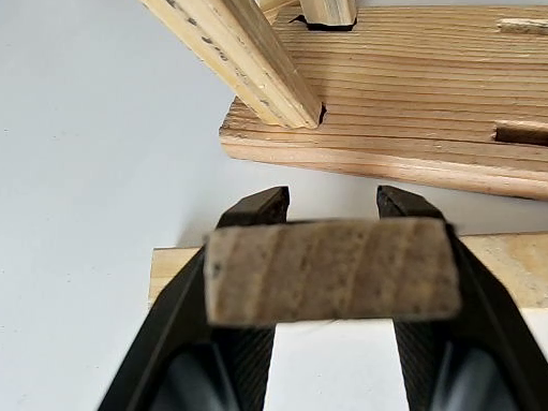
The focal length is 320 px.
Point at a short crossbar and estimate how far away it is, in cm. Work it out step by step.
Position in the image: (334, 270)
Edges: (329, 219), (333, 320)
Span in pixels = sqrt((333 - 329)**2 + (320 - 219)**2) = 101 px
Actual span ~ 1.7 cm
Distance = focal length * actual span / span in pixels = 320 * 1.7 / 101 = 5.4 cm
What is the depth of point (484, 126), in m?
0.170
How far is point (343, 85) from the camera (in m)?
0.202
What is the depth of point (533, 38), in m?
0.194
